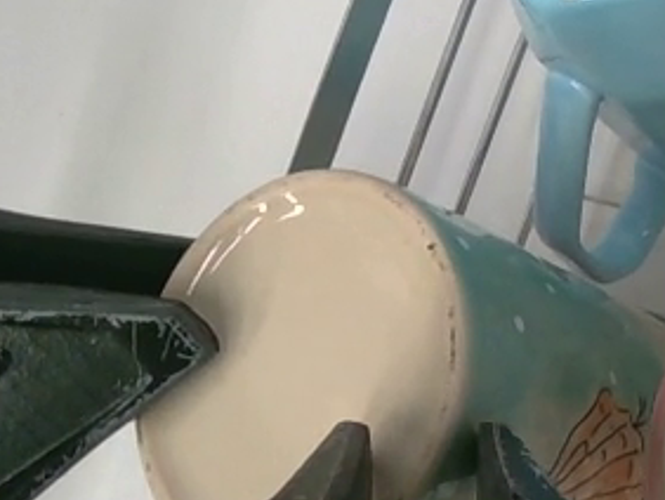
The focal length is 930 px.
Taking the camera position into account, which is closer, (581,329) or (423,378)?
(423,378)

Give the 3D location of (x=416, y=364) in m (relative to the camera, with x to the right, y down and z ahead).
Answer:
(0.013, 0.018, 0.143)

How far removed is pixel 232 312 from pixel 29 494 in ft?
0.169

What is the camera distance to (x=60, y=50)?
0.552 m

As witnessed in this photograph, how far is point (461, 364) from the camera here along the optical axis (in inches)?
5.44

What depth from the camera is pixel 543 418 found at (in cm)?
15.2

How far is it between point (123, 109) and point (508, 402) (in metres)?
0.390

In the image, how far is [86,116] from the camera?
519 mm

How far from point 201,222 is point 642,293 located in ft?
0.719

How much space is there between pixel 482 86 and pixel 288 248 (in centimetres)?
20.8

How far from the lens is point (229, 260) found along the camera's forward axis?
0.175 m

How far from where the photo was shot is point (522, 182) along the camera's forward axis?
0.332 metres

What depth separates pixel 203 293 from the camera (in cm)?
17.8

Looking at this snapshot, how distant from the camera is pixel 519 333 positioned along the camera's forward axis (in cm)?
15.0

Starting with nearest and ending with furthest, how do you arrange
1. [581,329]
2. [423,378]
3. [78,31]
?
1. [423,378]
2. [581,329]
3. [78,31]

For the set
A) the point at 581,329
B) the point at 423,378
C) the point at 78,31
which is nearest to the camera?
the point at 423,378

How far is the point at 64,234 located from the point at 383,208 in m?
0.074

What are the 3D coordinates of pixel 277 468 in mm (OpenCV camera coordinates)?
(-9, 37, 155)

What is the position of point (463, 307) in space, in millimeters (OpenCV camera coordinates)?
(20, 9, 141)

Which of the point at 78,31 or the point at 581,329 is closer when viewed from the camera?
the point at 581,329

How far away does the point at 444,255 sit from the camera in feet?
0.478
